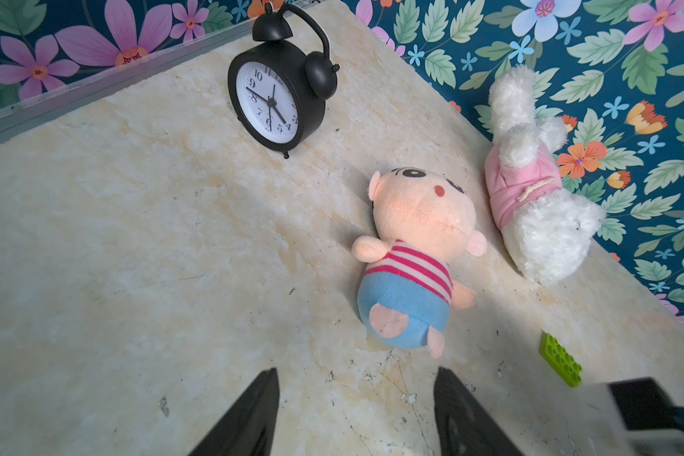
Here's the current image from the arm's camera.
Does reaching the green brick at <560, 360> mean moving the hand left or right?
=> right
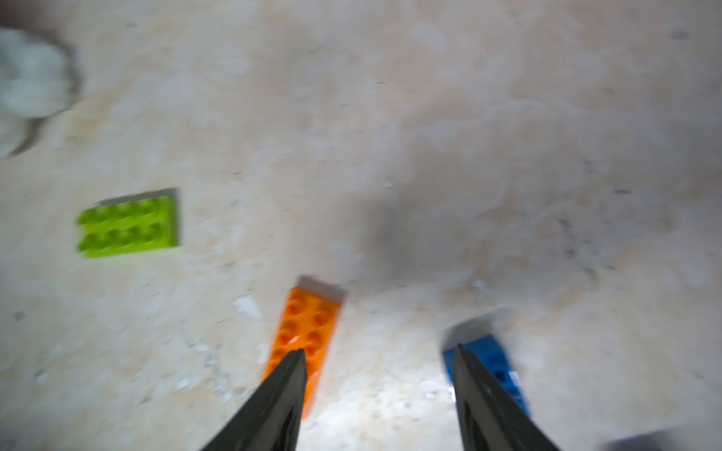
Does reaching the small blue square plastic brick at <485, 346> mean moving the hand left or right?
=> right
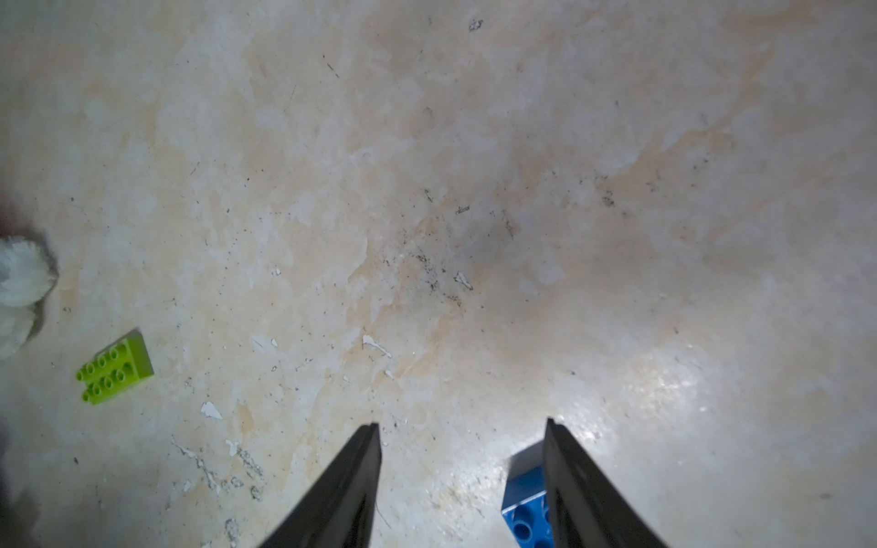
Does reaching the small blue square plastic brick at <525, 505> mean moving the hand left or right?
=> right
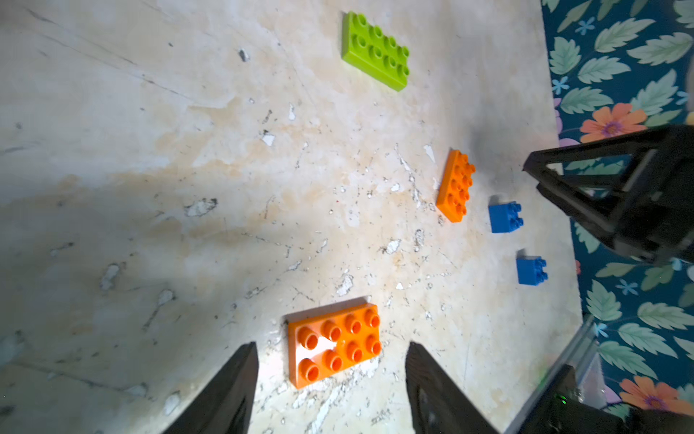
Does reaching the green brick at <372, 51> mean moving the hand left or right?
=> right
